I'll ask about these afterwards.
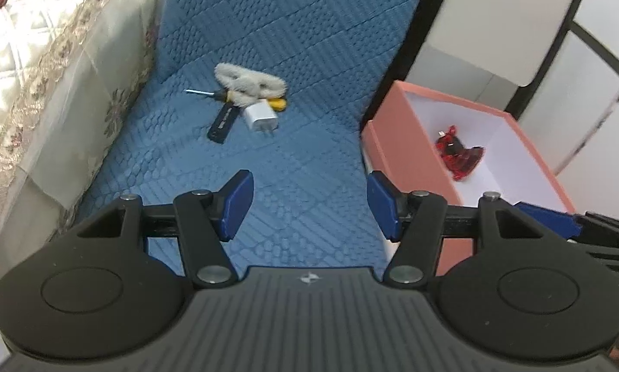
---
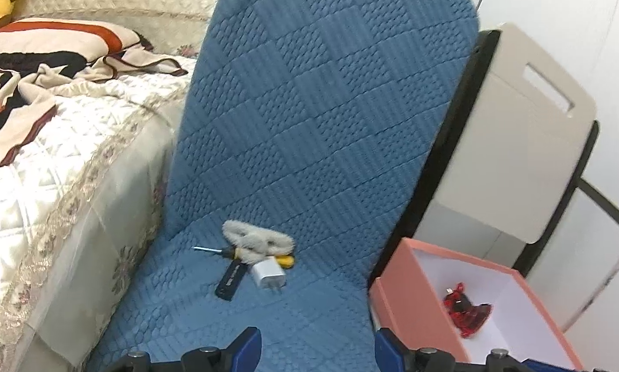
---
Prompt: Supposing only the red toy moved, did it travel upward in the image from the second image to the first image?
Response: Yes.

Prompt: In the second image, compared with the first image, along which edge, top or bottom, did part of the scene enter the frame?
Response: Top.

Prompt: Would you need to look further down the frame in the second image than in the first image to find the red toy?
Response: Yes.

